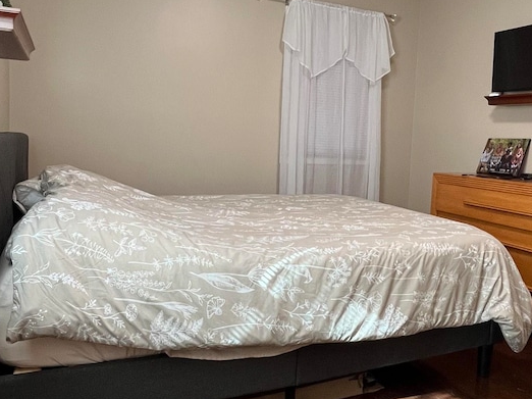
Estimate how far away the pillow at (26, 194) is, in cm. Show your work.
Edge pixels: (13, 203), (41, 180)
Physical size ≈ 14.4 cm
Apparent size = √((41 - 13)² + (203 - 180)²) = 36 px
Focal length ≈ 450 px
Depth = focal length · physical size / apparent size = 450 · 14.4 / 36 = 180.0 cm
